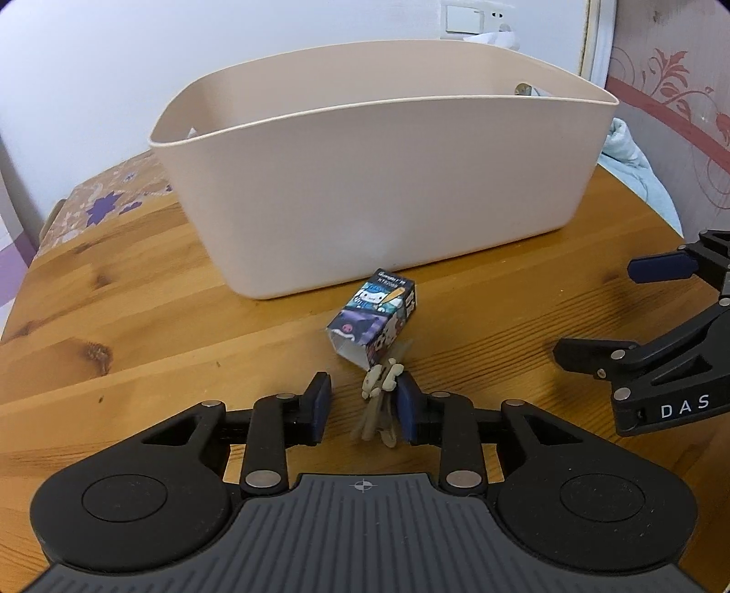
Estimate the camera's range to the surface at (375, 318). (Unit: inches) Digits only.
6.7

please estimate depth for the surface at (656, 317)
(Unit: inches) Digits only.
7.1

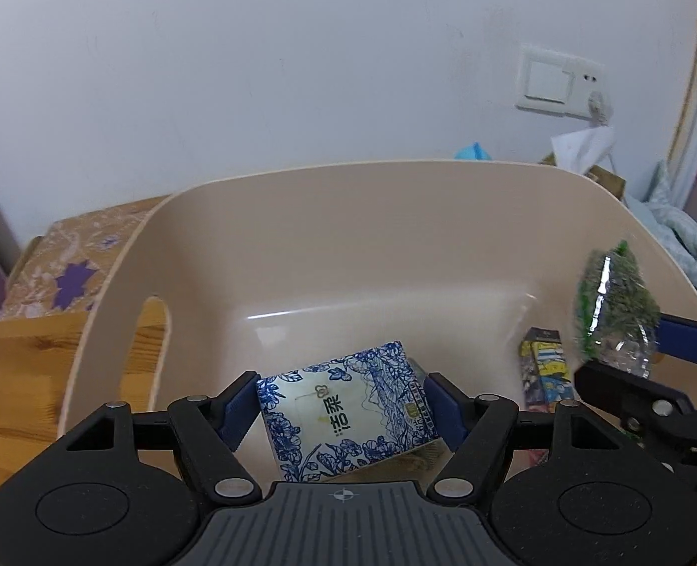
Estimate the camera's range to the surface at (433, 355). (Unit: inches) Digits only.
10.0

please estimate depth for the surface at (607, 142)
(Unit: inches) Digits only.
11.6

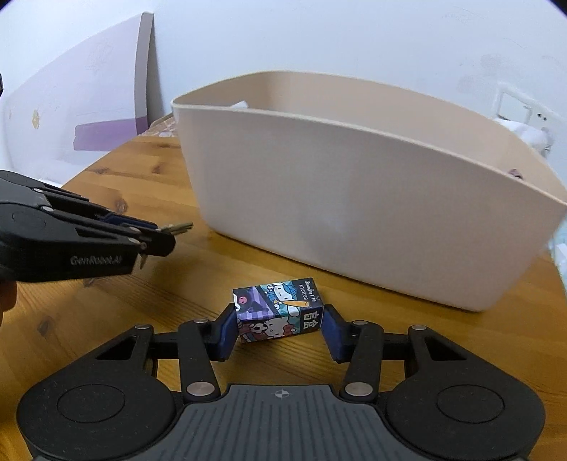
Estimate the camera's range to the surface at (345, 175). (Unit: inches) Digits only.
5.2

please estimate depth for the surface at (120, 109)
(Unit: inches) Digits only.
21.9

